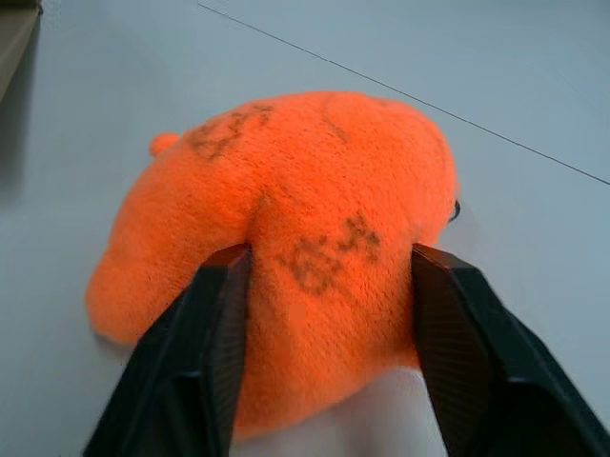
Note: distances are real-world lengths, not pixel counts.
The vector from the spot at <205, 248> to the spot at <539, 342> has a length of 73 mm.
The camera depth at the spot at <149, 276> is 98 mm.
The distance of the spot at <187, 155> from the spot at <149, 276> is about 34 mm.
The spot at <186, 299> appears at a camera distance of 69 mm.
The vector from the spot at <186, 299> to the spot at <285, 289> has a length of 24 mm.
